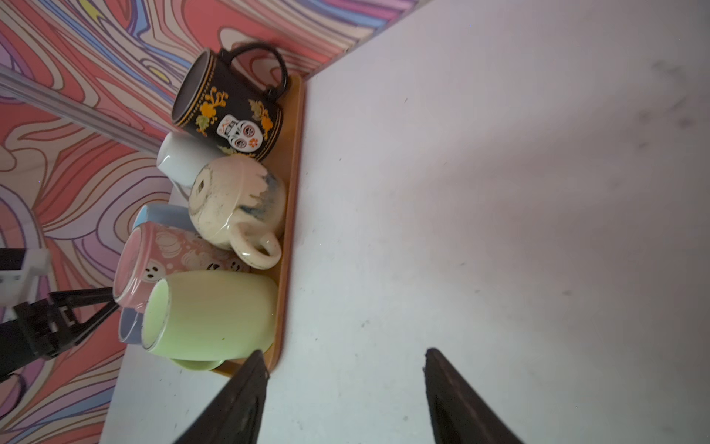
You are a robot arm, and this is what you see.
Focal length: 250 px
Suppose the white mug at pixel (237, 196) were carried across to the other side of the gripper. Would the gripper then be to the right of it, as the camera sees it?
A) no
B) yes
A) no
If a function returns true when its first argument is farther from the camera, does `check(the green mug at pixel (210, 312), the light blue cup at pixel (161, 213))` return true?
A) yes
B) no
B) no
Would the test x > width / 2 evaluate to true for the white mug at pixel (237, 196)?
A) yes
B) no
B) no
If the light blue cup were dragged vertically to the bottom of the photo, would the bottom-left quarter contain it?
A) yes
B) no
A) yes
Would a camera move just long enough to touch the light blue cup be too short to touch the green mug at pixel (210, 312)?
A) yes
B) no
B) no
